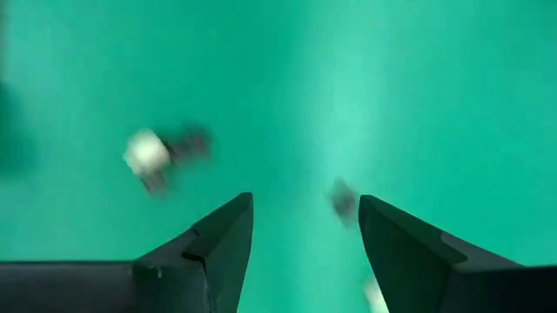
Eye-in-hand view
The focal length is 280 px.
Is pixel (464, 89) less than 10 cm out from the lens? No.
What depth would a depth sensor at the camera report for pixel (166, 205)? Roughly is fine. 24 cm.
How far does pixel (19, 215) lie from the point of view of this shot? Roughly is fine. 24 cm.
Tell me how far it is between pixel (166, 205) and pixel (464, 89). Roughly is fine. 28 cm.
